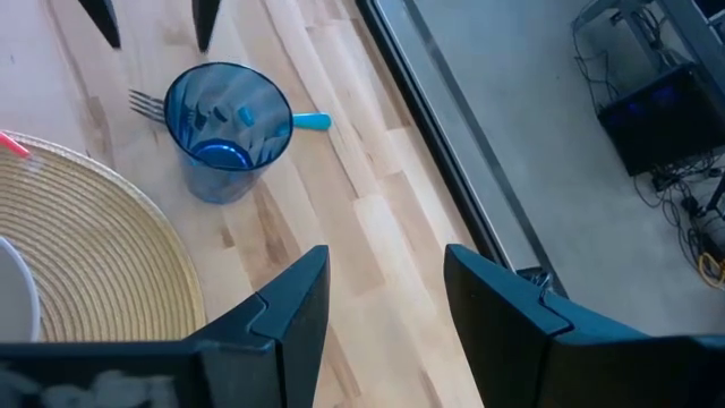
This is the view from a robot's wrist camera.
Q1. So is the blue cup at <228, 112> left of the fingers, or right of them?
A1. Left, judging by the image.

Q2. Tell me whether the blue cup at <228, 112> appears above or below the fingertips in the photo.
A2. The blue cup at <228, 112> appears above the fingertips in the photo.

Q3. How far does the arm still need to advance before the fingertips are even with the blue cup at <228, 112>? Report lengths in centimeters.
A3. That'd be 23 cm.

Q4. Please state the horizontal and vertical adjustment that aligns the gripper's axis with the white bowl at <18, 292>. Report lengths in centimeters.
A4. Move 23 cm to the left and 8 cm down.

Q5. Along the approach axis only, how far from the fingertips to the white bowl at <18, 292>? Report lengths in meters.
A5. I'd say 0.10 m.

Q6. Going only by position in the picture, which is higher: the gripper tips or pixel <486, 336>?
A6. In the picture, the gripper tips appear higher than pixel <486, 336>.

